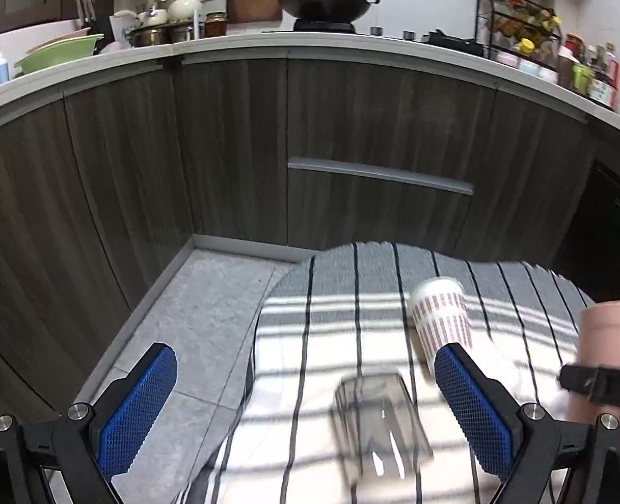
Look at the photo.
By my estimate, the surface at [384, 32] is one thousand ninety-three millimetres from the camera.
Seen from the camera, the surface at [446, 434] lies at a depth of two hundred fifty-three millimetres.
The surface at [323, 458] is at a depth of two hundred thirty-seven millimetres.
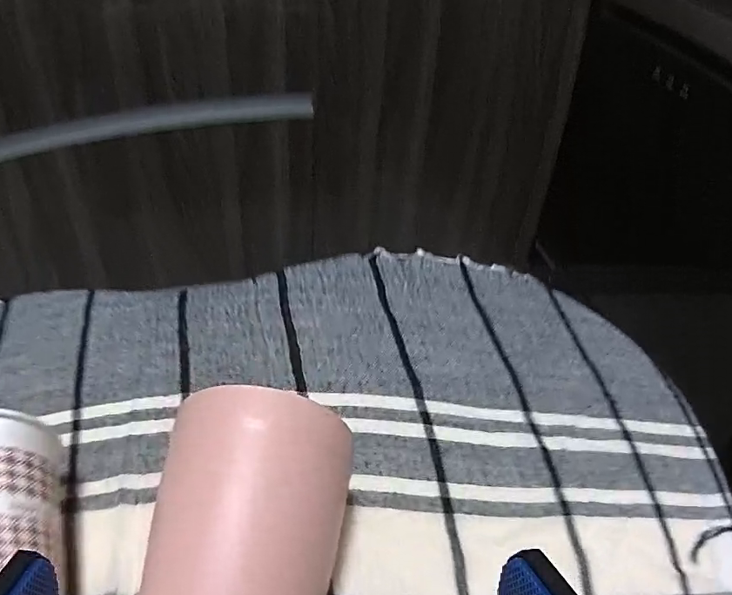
By my estimate, the surface at [268, 212] is eight hundred sixty-nine millimetres from the camera.
Seen from the camera, the surface at [396, 497] lies at a depth of two hundred thirty-seven millimetres.
The surface at [674, 436] is at a depth of two hundred eighty-three millimetres.
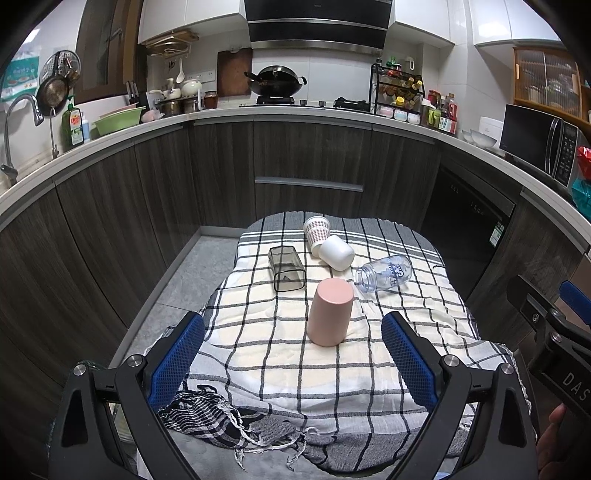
By my estimate, the surface at [316, 145] is one thousand fifty-seven millimetres from the camera.
Seen from the camera, the surface at [391, 99] lies at a depth of one thousand one hundred ninety-five millimetres.
The surface at [120, 330] is at a depth of six hundred ninety-eight millimetres.
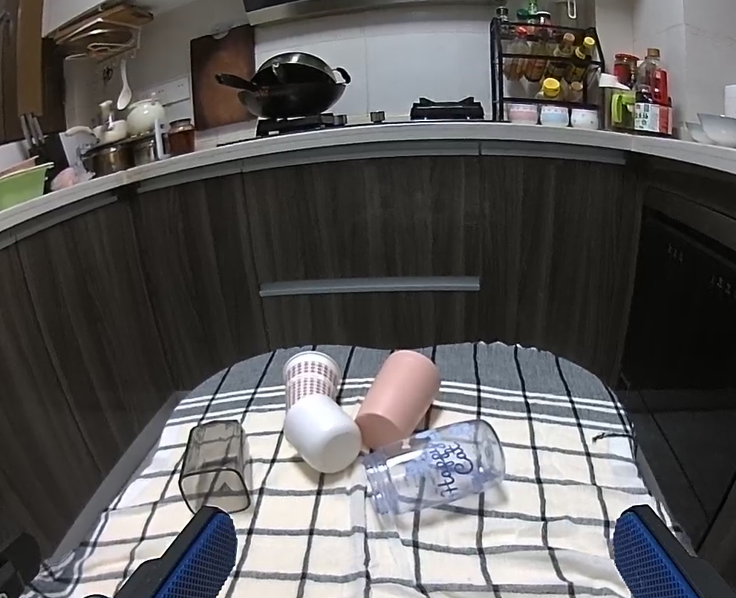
By my estimate, the surface at [562, 218] is one thousand fifty millimetres from the camera.
Seen from the camera, the surface at [393, 141] lies at a depth of one thousand fifty-six millimetres.
The surface at [515, 102] is at a depth of one thousand two hundred forty-six millimetres.
